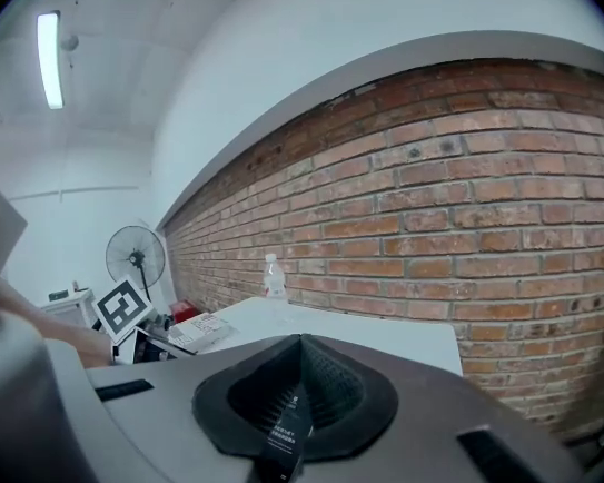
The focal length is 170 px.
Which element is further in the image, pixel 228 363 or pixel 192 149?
pixel 192 149

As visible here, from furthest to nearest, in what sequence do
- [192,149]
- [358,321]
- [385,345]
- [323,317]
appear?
[192,149], [323,317], [358,321], [385,345]

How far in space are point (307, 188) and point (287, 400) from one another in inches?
22.34

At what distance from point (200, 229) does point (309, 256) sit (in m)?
1.008

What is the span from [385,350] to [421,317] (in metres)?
0.157

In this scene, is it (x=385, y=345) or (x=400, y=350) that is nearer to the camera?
(x=400, y=350)

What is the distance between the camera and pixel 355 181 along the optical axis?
0.469 metres

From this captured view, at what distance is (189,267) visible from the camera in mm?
1469

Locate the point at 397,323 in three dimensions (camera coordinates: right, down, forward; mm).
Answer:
(272, 228, 407)

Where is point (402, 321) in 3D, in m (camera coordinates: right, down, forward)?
(0.289, 0.225, 0.411)

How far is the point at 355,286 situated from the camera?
0.495 meters

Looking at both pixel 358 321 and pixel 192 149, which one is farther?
pixel 192 149

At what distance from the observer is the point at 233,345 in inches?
15.79

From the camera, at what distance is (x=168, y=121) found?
136.1 cm

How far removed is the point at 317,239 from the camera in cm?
56.7

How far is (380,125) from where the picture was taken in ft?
1.322

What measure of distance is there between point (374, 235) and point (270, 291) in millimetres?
339

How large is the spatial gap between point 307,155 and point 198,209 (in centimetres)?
102.6

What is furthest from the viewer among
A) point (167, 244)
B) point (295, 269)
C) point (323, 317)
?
point (167, 244)

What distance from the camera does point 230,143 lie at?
605 mm

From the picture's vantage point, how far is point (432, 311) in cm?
36.2

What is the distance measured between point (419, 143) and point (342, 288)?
47.6 centimetres

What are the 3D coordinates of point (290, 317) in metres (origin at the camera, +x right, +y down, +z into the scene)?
(-0.036, 0.247, 0.512)
